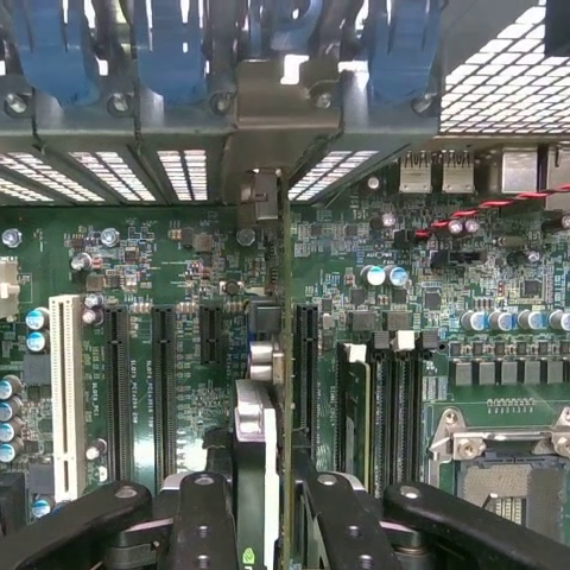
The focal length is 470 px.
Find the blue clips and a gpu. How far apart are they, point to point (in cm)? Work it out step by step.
Blue clips: pixel (171, 55), depth ~ 8.0 cm
Gpu: pixel (257, 445), depth ~ 12.1 cm
Difference across the image ~ 8.3 cm
Depth difference = 12.1 - 8.0 = 4.1 cm
Distance = sqrt(difference across the image**2 + depth difference**2) = sqrt(8.3**2 + 4.1**2) = 9.3 cm
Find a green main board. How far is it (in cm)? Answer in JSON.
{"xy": [196, 309], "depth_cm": 20.4}
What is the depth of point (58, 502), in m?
0.196
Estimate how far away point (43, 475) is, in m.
0.200
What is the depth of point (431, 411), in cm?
20.9
